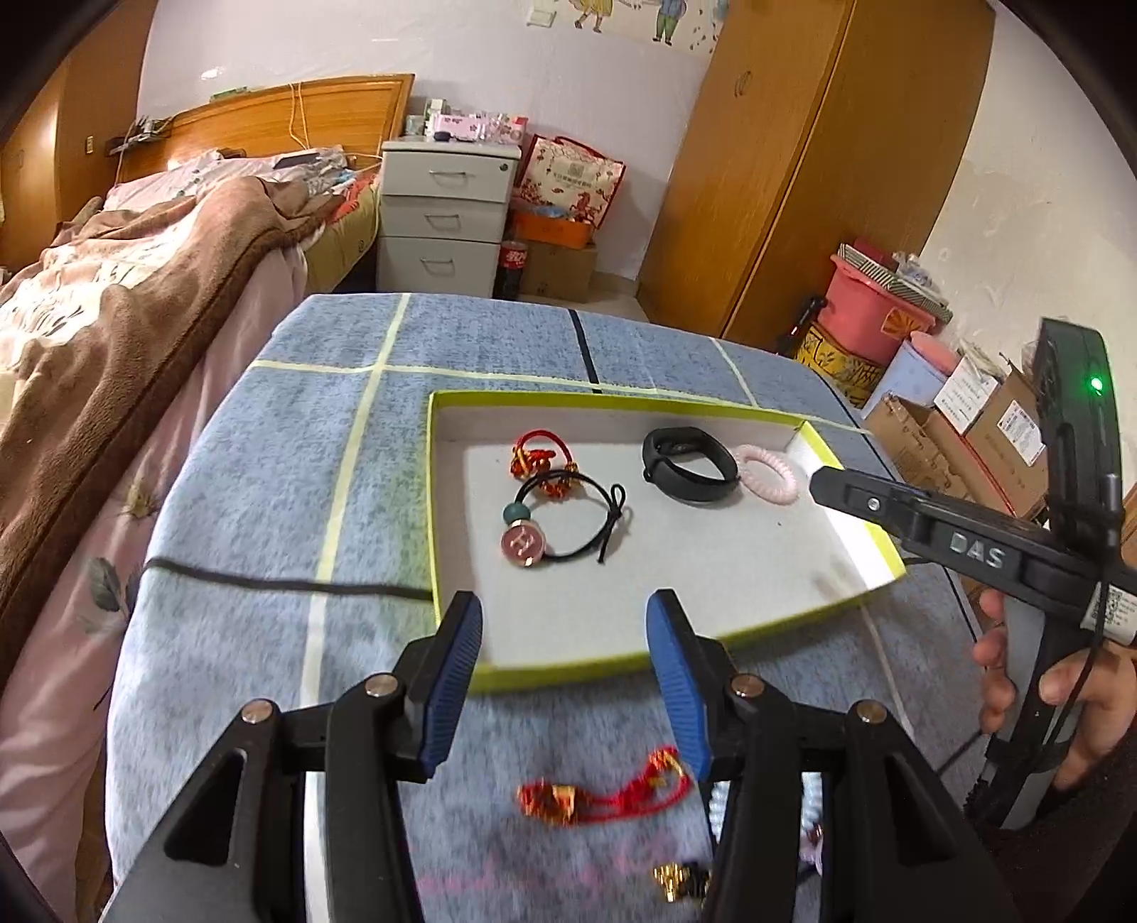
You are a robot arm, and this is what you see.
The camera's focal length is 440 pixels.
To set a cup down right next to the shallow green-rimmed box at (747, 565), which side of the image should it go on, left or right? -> Right.
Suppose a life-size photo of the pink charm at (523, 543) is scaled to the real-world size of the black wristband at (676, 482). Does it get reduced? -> No.
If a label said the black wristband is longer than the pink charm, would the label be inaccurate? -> No.
